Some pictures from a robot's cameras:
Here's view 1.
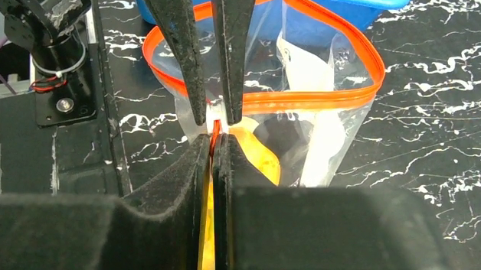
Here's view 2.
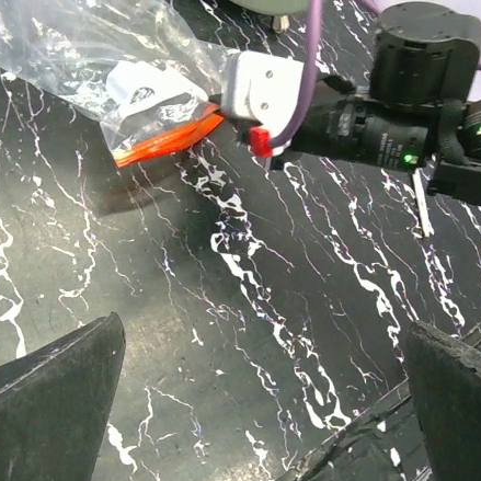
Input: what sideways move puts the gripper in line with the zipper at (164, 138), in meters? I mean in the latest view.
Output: 0.089 left
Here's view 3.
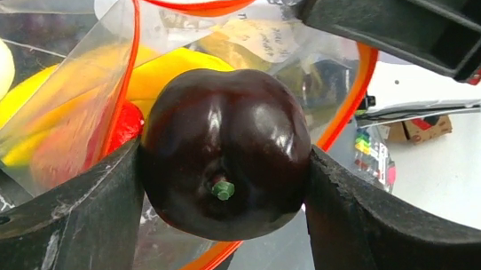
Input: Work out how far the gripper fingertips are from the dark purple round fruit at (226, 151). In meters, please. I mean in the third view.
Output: 0.031
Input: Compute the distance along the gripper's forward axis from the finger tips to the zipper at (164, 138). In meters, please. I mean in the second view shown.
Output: 0.266
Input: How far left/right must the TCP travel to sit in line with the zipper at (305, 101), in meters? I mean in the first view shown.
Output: 0.047 right
